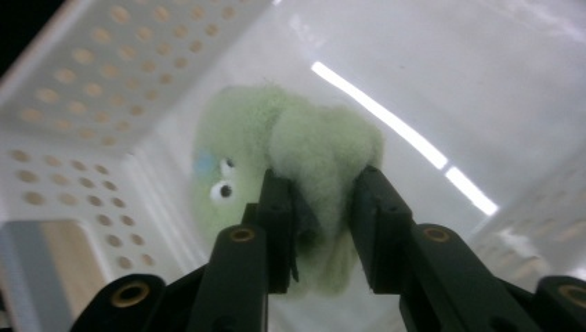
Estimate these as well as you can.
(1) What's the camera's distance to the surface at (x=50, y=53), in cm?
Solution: Roughly 15.4 centimetres.
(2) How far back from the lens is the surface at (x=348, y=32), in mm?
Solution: Roughly 188 millimetres.
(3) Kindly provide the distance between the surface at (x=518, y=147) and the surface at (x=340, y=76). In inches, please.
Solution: Roughly 3.9 inches.
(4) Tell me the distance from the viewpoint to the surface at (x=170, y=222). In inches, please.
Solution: Roughly 8.0 inches.
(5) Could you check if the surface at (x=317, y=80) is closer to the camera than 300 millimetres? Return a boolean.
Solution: True
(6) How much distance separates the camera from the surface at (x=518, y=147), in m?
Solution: Roughly 0.145 metres.
